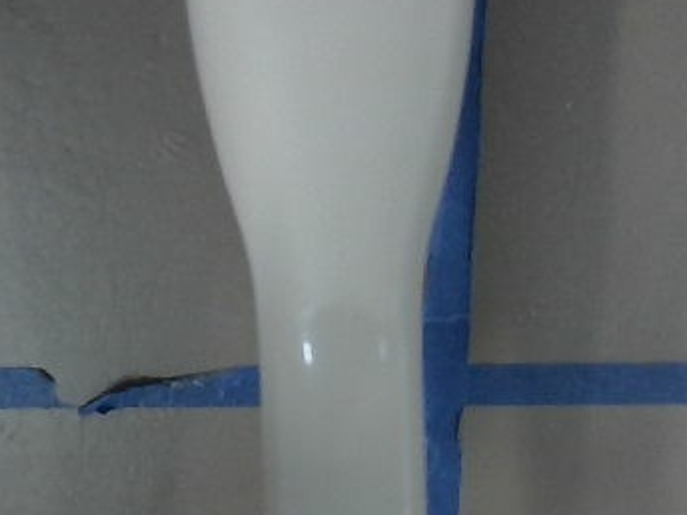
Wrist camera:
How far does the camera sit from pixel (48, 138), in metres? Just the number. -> 0.180
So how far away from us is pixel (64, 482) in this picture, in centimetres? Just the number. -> 20.4
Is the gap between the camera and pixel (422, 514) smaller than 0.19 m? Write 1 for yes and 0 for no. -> 1
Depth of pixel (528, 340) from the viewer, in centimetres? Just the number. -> 19.7
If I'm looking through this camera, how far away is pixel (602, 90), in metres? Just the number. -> 0.182
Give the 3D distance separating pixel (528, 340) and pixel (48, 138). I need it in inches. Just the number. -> 4.2
